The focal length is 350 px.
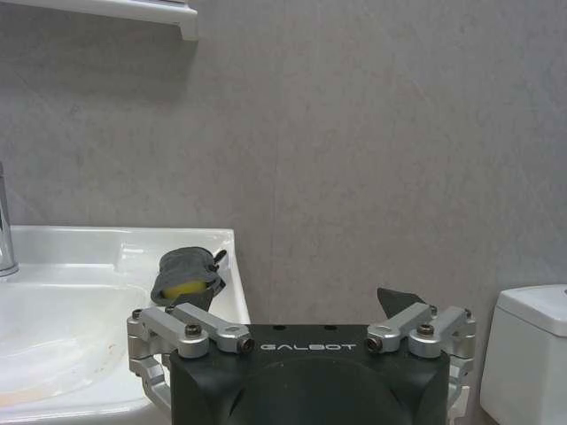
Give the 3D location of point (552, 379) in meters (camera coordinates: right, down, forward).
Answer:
(0.593, 0.357, 0.746)

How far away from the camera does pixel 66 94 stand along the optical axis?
2.060ft

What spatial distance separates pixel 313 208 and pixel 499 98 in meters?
0.512

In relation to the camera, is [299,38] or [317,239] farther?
[317,239]

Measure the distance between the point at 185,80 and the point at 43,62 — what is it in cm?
24.5

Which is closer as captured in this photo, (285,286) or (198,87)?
(198,87)

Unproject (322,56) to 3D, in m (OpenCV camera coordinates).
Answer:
(0.088, -0.326, 0.707)

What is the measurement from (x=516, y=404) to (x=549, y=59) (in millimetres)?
820

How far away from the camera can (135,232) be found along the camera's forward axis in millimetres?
669

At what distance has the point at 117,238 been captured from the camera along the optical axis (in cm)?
66.0

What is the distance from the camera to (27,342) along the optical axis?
544 mm

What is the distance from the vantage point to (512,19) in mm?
775

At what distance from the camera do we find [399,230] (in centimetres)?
81.4

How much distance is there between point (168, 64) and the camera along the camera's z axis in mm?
653

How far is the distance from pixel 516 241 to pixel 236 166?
2.413ft

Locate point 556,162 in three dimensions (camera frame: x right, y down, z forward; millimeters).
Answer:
(699, -133, 863)

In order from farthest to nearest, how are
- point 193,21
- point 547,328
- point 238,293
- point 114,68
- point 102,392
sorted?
point 547,328 > point 114,68 > point 193,21 > point 238,293 > point 102,392

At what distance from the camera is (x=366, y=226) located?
0.796m

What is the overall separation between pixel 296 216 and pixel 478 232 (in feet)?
1.542

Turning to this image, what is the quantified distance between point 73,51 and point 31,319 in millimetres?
468

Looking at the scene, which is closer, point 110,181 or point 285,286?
point 110,181

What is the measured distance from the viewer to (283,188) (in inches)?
29.23

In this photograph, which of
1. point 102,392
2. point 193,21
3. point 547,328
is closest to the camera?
point 102,392
